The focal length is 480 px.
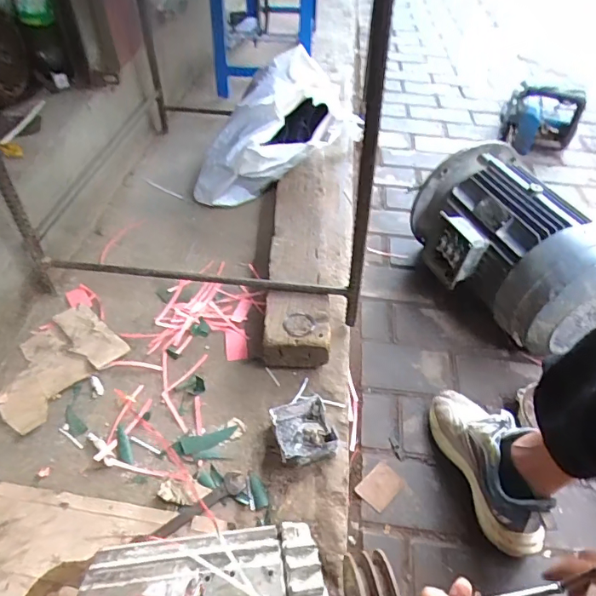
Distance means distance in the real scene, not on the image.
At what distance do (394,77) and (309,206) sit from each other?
1.612m

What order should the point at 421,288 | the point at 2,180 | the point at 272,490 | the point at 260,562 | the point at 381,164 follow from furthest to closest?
the point at 381,164 → the point at 421,288 → the point at 2,180 → the point at 272,490 → the point at 260,562

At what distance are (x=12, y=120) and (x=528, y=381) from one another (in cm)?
112.3

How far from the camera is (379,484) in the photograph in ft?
2.593

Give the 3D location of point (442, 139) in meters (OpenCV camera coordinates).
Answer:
(0.509, -0.560, 1.678)

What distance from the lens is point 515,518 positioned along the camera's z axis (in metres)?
0.671

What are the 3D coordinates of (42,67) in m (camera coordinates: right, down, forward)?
(-0.558, -0.504, 1.042)

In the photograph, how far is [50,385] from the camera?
702 mm

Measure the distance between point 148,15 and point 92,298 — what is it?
35.80 inches

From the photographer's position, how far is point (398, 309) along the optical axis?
3.542 ft

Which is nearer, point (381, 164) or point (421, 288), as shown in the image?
point (421, 288)

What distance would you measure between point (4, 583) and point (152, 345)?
13.62 inches

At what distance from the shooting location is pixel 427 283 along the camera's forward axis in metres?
1.119

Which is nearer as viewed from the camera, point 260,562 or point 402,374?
point 260,562

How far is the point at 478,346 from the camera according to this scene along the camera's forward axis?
1000 millimetres

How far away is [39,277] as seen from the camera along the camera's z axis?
32.00 inches

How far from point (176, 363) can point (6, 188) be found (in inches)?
14.06

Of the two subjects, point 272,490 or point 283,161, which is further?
point 283,161

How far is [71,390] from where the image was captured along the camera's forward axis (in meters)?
0.691

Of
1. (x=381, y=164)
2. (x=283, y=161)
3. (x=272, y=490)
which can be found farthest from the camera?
(x=381, y=164)

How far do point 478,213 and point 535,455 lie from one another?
50.1 cm

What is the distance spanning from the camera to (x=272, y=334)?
67.6 cm

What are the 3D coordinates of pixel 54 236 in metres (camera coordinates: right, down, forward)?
(-0.438, -0.111, 0.859)
